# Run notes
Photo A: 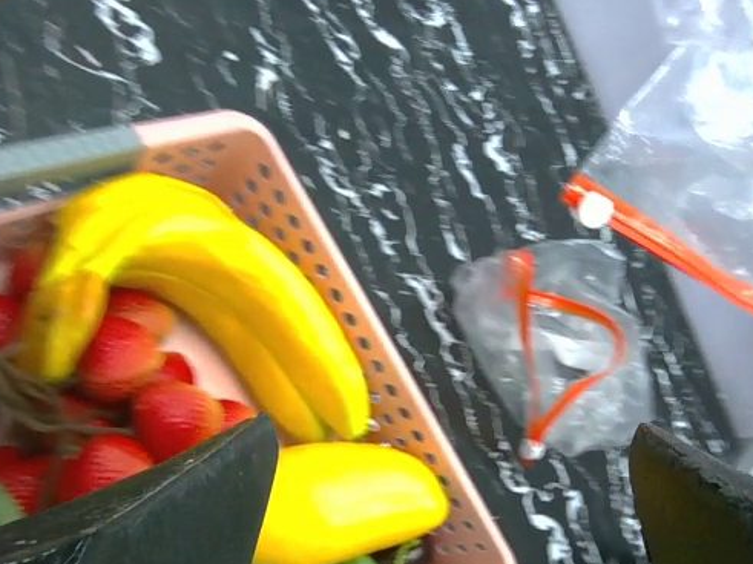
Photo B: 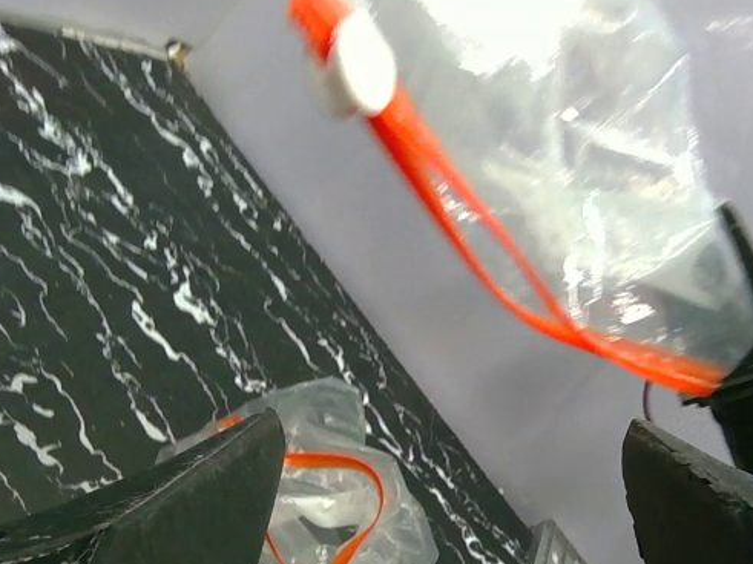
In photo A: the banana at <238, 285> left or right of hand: left
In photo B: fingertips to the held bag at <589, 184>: 11.6 centimetres
